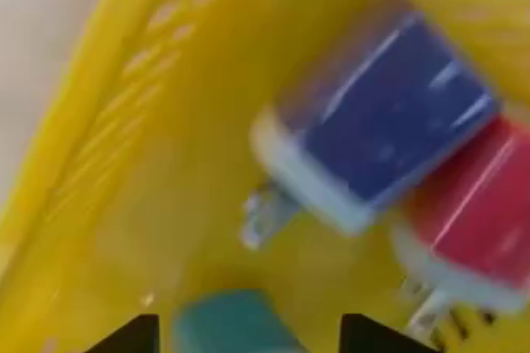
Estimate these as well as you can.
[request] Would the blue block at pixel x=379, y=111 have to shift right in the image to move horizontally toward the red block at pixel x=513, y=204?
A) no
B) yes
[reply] B
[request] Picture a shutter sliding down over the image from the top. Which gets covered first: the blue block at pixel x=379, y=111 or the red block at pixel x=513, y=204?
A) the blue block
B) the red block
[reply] A
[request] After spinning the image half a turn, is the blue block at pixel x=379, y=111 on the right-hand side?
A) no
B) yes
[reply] A
